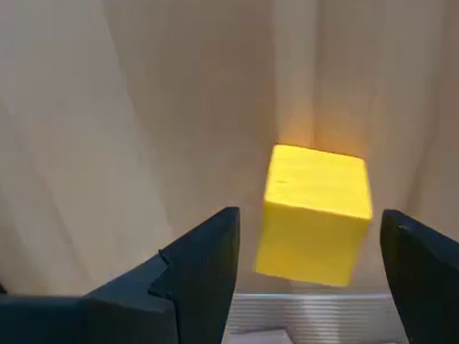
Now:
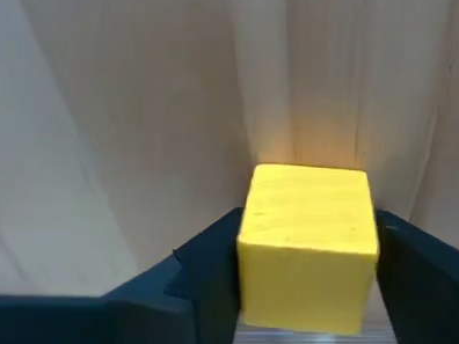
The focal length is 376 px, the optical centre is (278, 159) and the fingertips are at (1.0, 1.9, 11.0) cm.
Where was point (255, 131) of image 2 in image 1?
[284, 115]
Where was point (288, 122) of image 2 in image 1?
[311, 110]
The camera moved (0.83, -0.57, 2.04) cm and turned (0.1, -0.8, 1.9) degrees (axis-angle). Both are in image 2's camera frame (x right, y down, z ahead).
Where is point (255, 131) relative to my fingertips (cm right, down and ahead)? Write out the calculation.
Same point in image 1: (284, 115)
Lens distortion: small
Corrected for the turn = (284, 115) rotated by (-0.1, 0.8, -1.9) degrees = (288, 115)
Shift in x = 288 − 255 = 33 px
Pixels from centre = 288 − 278 = 10 px
Depth = (focal length × move right − pixels from centre × move ahead) / shift = (376 × 0.83 − 10 × 2.04) / 33 = (312.08 − 20.4) / 33 = 291.68 / 33 = 8.8 cm
Right of the camera = (x − centre x) × depth / focal length = (255 − 278) × 8.8 / 376 = -0.5 cm
Down from the camera = (y − centre y) × depth / focal length = (131 − 159) × 8.8 / 376 = -0.7 cm
Offset = (right, down, depth) − fingertips = (-0.5, -0.7, 8.8) − (1.0, 1.9, 11.0) = (-1.5, -2.6, -2.2) cm
Between the fingers? no
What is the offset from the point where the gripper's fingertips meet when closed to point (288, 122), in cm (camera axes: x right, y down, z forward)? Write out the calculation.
Same point in image 1: (311, 110)
Lens distortion: small
Corrected for the turn = (311, 110) rotated by (-0.1, 0.8, -1.9) degrees = (315, 109)
Shift in x = 315 − 288 = 27 px
Pixels from centre = 315 − 278 = 37 px
Depth = (focal length × move right − pixels from centre × move ahead) / shift = (376 × 0.83 − 37 × 2.04) / 27 = (312.08 − 75.48) / 27 = 236.6 / 27 = 8.8 cm
Right of the camera = (x − centre x) × depth / focal length = (288 − 278) × 8.8 / 376 = 0.2 cm
Down from the camera = (y − centre y) × depth / focal length = (122 − 159) × 8.8 / 376 = -0.9 cm
Offset = (right, down, depth) − fingertips = (0.2, -0.9, 8.8) − (1.0, 1.9, 11.0) = (-0.8, -2.8, -2.2) cm
Between the fingers? no
